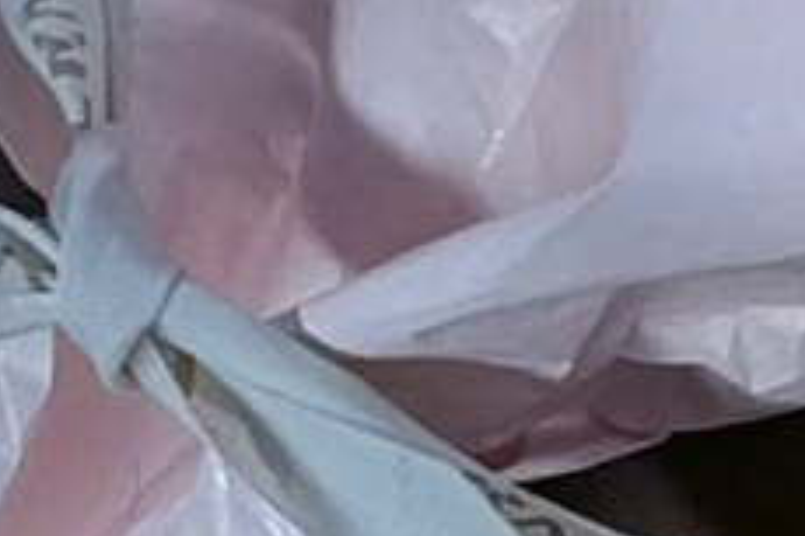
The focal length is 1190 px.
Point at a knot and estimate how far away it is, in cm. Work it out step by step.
Position in the image: (113, 292)
Opposite edges: (62, 260), (167, 257)
Size in the image = √((167 - 62)² + (260 - 257)²) = 105 px
Real size ≈ 1.2 cm
Distance = focal length · real size / size in the image = 1190 · 1.2 / 105 = 13.6 cm
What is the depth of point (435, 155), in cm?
16.8
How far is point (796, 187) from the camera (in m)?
0.104
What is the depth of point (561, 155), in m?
0.155
